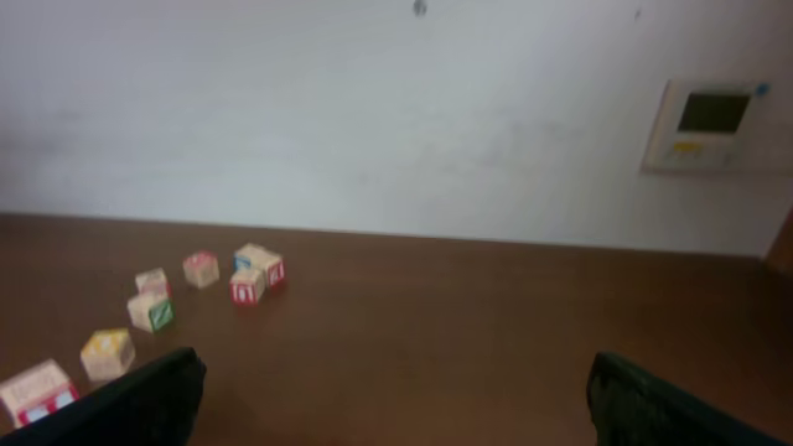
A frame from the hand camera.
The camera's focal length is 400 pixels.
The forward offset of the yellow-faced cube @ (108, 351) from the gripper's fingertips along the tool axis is 212mm.
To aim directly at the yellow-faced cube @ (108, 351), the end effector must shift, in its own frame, down.
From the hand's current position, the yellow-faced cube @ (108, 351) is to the left.
